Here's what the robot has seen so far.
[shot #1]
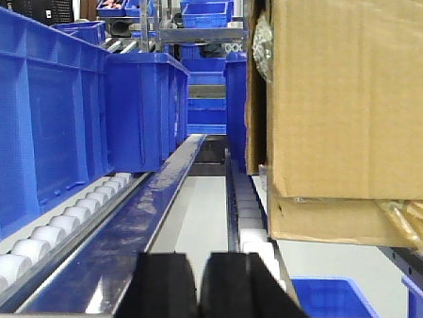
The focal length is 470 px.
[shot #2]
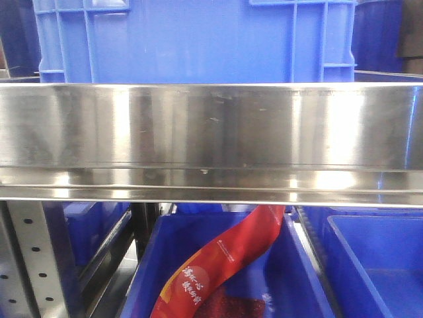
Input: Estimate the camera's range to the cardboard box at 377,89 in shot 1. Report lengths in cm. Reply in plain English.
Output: 33.6 cm.
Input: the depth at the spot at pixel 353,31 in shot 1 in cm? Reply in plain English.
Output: 33.5 cm, roughly.
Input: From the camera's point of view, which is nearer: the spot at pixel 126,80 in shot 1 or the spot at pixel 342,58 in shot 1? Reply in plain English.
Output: Pretty sure it's the spot at pixel 342,58 in shot 1.
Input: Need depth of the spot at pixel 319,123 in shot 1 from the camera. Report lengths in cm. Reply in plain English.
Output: The spot at pixel 319,123 in shot 1 sits about 34.3 cm away.
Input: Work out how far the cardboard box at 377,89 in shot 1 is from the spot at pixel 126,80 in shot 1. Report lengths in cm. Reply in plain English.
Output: It comes to 39.4 cm.
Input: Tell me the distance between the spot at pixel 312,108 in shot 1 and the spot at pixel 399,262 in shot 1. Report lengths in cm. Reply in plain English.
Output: Around 14.4 cm.
